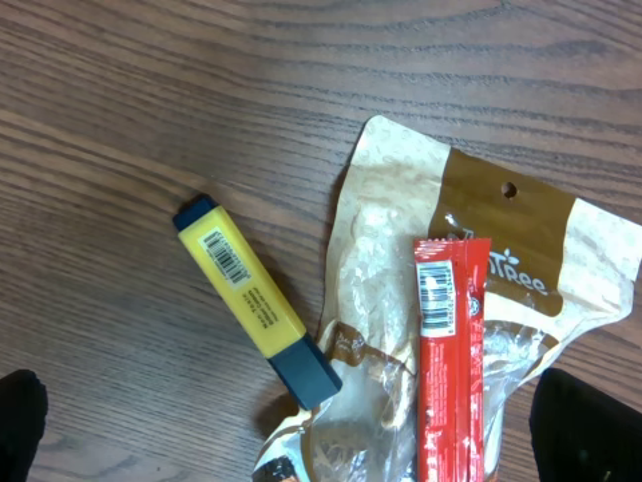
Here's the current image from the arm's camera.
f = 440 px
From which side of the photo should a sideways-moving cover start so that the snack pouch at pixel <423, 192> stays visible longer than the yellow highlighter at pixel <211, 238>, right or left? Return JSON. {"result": "left"}
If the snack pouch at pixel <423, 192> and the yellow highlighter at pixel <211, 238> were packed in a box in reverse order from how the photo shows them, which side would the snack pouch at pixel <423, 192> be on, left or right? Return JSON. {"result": "left"}
